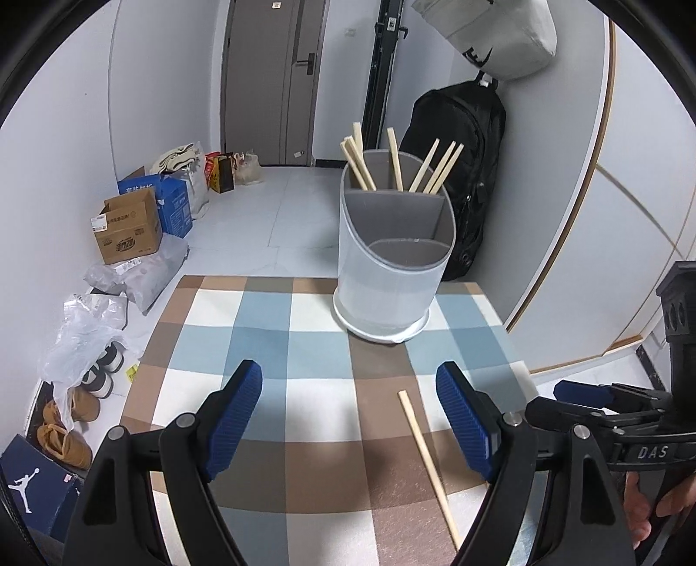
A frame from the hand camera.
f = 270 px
<question>Which object, the wooden chopstick near <404, 399> or the black backpack, has more distance to the camera? Reply in plain English.</question>
<answer>The black backpack is the more distant one.</answer>
<question>Grasp planning: width of the grey divided utensil holder? Reply in plain English.</question>
<answer>I'd estimate 10.6 centimeters.</answer>
<question>Calculate the distance from the black backpack near <467, 112> to the wooden chopstick near <404, 399>. Reply in plain English.</question>
<answer>The distance is about 44.2 centimeters.</answer>
